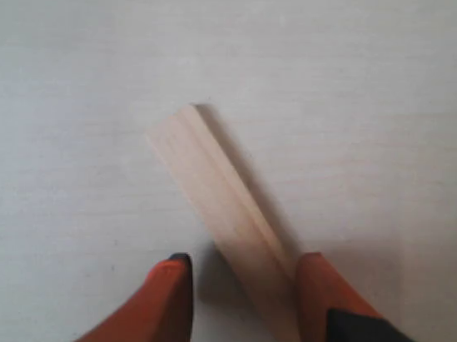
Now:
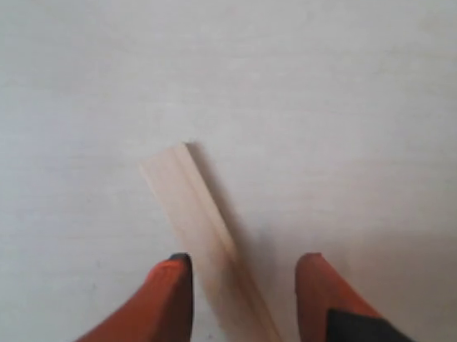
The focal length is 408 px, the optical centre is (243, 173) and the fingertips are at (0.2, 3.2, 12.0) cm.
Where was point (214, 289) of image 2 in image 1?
[243, 266]
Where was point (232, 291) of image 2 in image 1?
[264, 270]
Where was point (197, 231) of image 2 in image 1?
[220, 204]
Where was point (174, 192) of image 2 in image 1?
[190, 161]
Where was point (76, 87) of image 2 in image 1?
[77, 43]
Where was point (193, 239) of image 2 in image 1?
[216, 213]
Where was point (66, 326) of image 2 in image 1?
[86, 311]
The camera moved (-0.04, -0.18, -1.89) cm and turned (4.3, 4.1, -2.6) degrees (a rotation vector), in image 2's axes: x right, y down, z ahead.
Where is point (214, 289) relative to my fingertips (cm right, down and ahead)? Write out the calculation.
In image 1: (243, 266)
Lens distortion: small
Without the rotation = (243, 266) rotated by (-4.3, -4.1, 2.6) degrees = (208, 298)
Disparity in y = 298 - 289 = 9 px, too small to triangulate
Estimated depth ≈ 14.3 cm
Right of the camera = (x - centre x) * depth / focal length = (214 - 243) * 14.3 / 408 = -1.0 cm
Down from the camera = (y - centre y) * depth / focal length = (289 - 173) * 14.3 / 408 = 4.1 cm
Offset = (right, down, depth) - fingertips = (-1.0, 4.1, 14.3) - (0.2, 3.2, 12.0) = (-1.2, 0.9, 2.3) cm
Would the fingertips close on that exact spot? no
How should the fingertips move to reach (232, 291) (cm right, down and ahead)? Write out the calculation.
In image 1: (264, 270)
Lens distortion: small
Without the rotation = (264, 270) rotated by (-4.3, -4.1, 2.6) degrees = (230, 303)
Disparity in y = 303 - 291 = 12 px
Pixels from centre = 303 - 173 = 130 px
Depth = (focal length * move down - pixels from centre * move ahead) / disparity = (408 * (-0.18) - 130 * (-1.89)) / 12 = (-73.44 - (-245.7)) / 12 = 172.26 / 12 = 14.4 cm
Right of the camera = (x - centre x) * depth / focal length = (232 - 243) * 14.4 / 408 = -0.4 cm
Down from the camera = (y - centre y) * depth / focal length = (291 - 173) * 14.4 / 408 = 4.2 cm
Offset = (right, down, depth) - fingertips = (-0.4, 4.2, 14.4) - (0.2, 3.2, 12.0) = (-0.6, 1.0, 2.4) cm
Would the fingertips close on that exact spot? no
